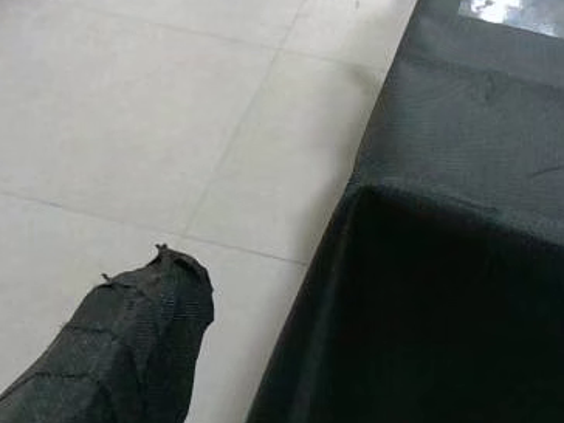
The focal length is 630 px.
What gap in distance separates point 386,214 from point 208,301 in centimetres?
13.8

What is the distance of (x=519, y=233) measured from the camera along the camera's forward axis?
21.3 centimetres

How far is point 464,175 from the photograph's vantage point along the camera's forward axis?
241mm

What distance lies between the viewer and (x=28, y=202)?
3.608ft

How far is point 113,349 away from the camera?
0.073 m

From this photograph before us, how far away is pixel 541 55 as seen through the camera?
29.2cm

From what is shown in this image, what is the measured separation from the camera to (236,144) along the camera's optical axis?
1.203m

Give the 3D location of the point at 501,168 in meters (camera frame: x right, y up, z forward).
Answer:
(0.088, 0.017, 0.243)

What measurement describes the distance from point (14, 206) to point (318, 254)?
3.133 ft

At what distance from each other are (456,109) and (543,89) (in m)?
0.047

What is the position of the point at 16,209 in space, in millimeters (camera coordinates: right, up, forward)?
(-430, 3, 1089)

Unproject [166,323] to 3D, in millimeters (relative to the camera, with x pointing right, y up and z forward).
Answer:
(-15, -14, 84)

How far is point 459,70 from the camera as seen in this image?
28.2 centimetres

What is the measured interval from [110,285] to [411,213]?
15.6 centimetres

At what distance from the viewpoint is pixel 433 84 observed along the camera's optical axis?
274 millimetres

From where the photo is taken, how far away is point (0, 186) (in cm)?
112.1
